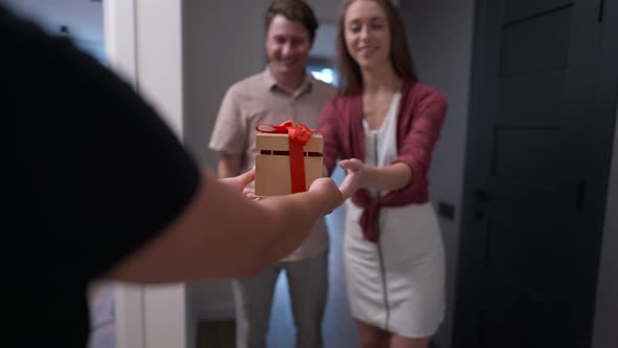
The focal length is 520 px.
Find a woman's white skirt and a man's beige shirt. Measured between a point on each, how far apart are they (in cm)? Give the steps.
Woman's white skirt: at (397, 270), depth ~ 160.6 cm
Man's beige shirt: at (271, 111), depth ~ 166.9 cm
Gap across the image ~ 63.2 cm
Depth gap = 166.9 - 160.6 = 6.3 cm
Distance = sqrt(gap across the image**2 + depth gap**2) = sqrt(63.2**2 + 6.3**2) = 63.5 cm
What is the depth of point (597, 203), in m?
1.567
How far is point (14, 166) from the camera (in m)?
0.609
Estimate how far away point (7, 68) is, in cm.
60.5
